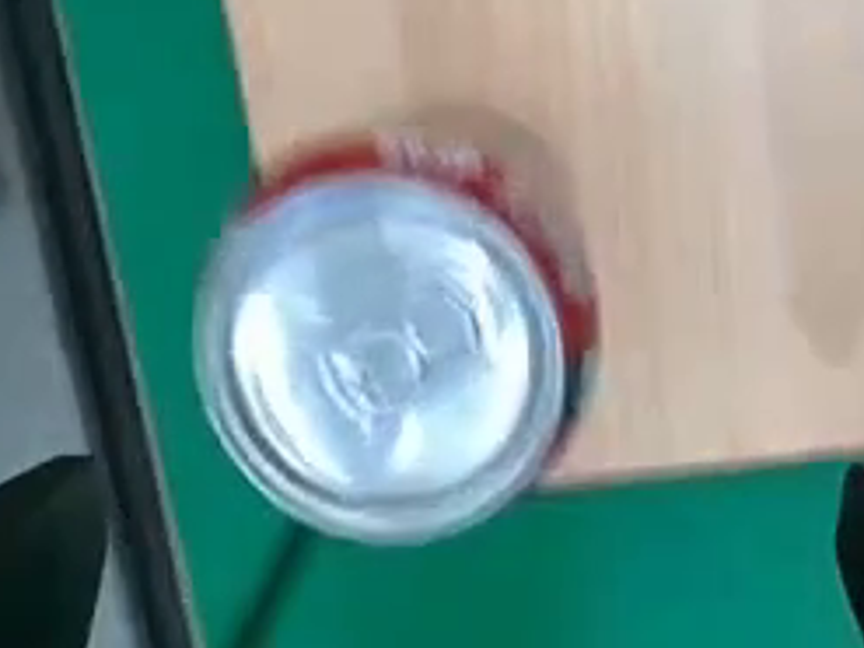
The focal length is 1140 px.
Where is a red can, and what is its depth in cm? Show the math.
Location: (397, 362)
Edges: (266, 179), (503, 509)
Size in pixels = √((503 - 266)² + (509 - 179)²) = 406 px
Actual size ≈ 6.1 cm
Distance = focal length · actual size / size in pixels = 1140 · 6.1 / 406 = 17.1 cm
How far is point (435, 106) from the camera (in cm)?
27.9
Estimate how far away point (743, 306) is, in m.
0.277
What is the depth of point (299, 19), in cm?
28.4
